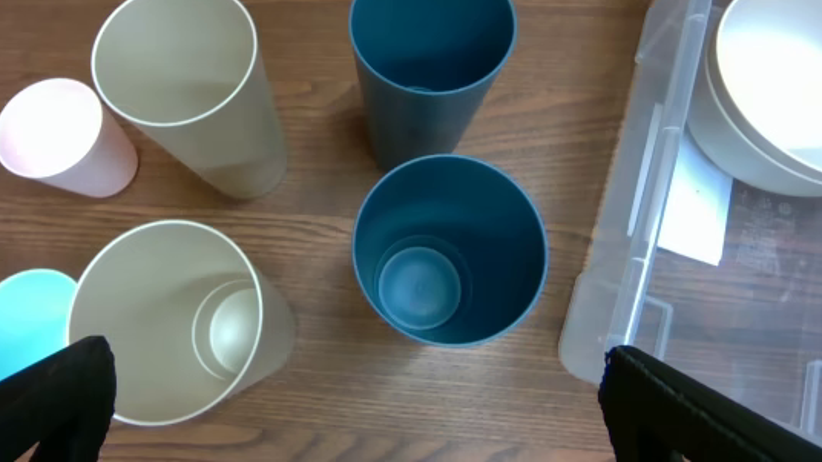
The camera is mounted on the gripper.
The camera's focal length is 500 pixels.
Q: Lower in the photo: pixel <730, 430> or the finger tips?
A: pixel <730, 430>
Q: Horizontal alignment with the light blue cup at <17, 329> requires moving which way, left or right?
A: left
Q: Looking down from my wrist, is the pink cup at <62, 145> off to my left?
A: yes
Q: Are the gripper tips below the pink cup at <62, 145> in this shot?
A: yes
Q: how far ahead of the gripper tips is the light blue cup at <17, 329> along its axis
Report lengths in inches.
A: 7
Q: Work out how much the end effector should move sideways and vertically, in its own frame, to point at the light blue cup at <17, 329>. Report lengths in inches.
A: 9 to the left and 6 down
